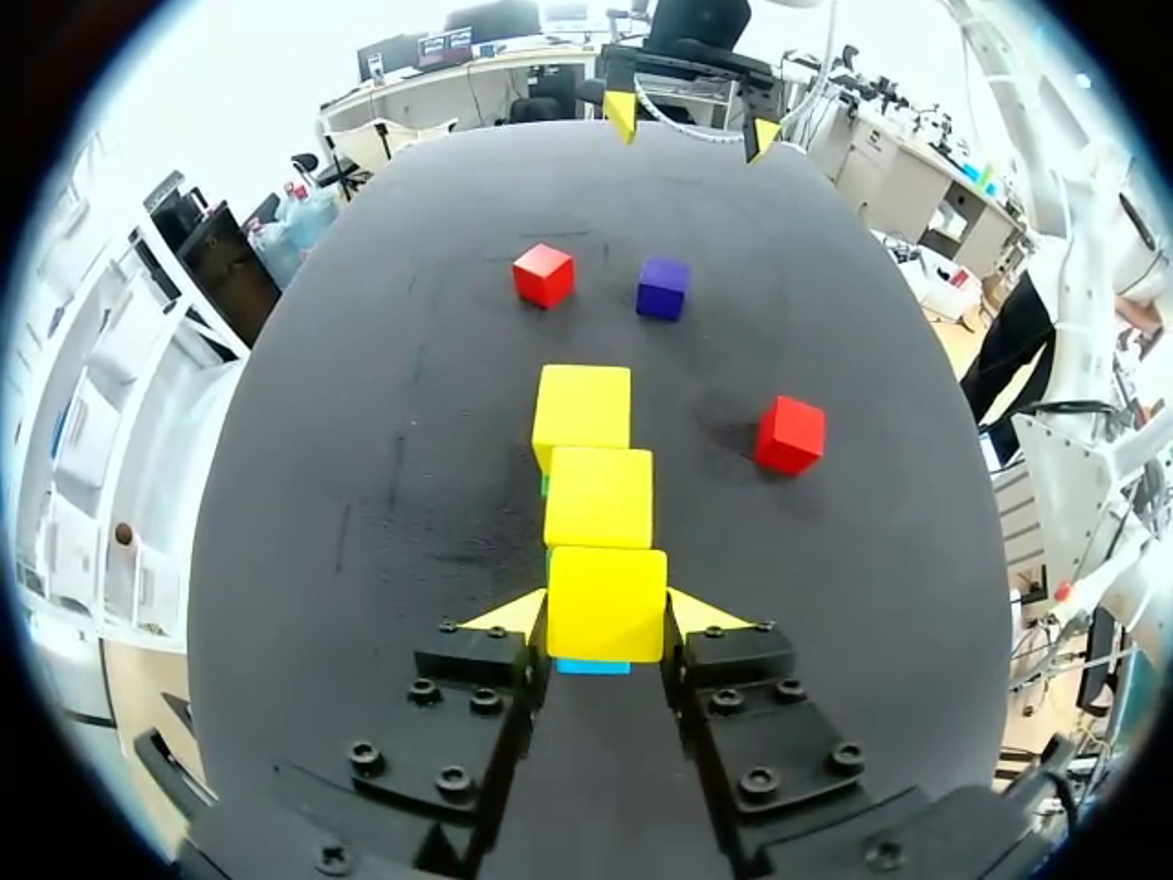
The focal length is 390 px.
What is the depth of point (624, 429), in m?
0.12
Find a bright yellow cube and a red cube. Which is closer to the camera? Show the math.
Bright yellow cube: pixel (600, 486), depth ≈ 11.4 cm
Red cube: pixel (792, 435), depth ≈ 19.1 cm
Depths: 11.4 < 19.1
Answer: bright yellow cube
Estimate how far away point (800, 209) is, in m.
0.35
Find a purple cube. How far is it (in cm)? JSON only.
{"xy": [662, 292], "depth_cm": 23.6}
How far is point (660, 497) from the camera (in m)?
0.20
